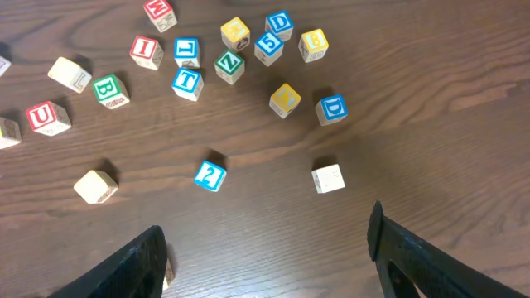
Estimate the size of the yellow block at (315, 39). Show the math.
True size ~ 3.0 cm
Edges: (306, 44), (325, 36)
Apparent size = sqrt((325 - 306)**2 + (44 - 36)**2) = 21 px
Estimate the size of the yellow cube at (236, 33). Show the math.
True size ~ 3.8 cm
Edges: (224, 43), (246, 27)
Apparent size = sqrt((246 - 224)**2 + (43 - 27)**2) = 27 px
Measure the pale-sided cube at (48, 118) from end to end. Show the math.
True size ~ 4.1 cm
Edges: (42, 103), (54, 134)
Apparent size = sqrt((54 - 42)**2 + (134 - 103)**2) = 33 px
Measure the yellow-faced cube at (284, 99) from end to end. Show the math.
True size ~ 3.7 cm
Edges: (274, 110), (294, 90)
Apparent size = sqrt((294 - 274)**2 + (110 - 90)**2) = 28 px
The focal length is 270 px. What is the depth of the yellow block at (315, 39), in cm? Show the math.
Distance from the camera = focal length * true size / apparent size = 270 * 3.0 / 21 = 38.6 cm
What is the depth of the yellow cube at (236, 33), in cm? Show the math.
Distance from the camera = focal length * true size / apparent size = 270 * 3.8 / 27 = 38.0 cm
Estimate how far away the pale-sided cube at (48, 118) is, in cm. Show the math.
Distance from the camera = focal length * true size / apparent size = 270 * 4.1 / 33 = 33.5 cm
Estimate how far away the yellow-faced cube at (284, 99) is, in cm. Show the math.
Distance from the camera = focal length * true size / apparent size = 270 * 3.7 / 28 = 35.7 cm
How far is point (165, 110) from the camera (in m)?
0.372
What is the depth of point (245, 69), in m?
0.389
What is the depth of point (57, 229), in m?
0.337
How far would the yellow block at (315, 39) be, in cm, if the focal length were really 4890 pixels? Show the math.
Distance from the camera = focal length * true size / apparent size = 4890 * 3.0 / 21 = 698.6 cm
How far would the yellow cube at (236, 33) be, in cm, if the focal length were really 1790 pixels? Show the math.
Distance from the camera = focal length * true size / apparent size = 1790 * 3.8 / 27 = 251.9 cm
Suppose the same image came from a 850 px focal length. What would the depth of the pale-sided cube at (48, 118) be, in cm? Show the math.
Distance from the camera = focal length * true size / apparent size = 850 * 4.1 / 33 = 105.6 cm
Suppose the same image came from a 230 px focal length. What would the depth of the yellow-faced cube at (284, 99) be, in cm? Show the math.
Distance from the camera = focal length * true size / apparent size = 230 * 3.7 / 28 = 30.4 cm
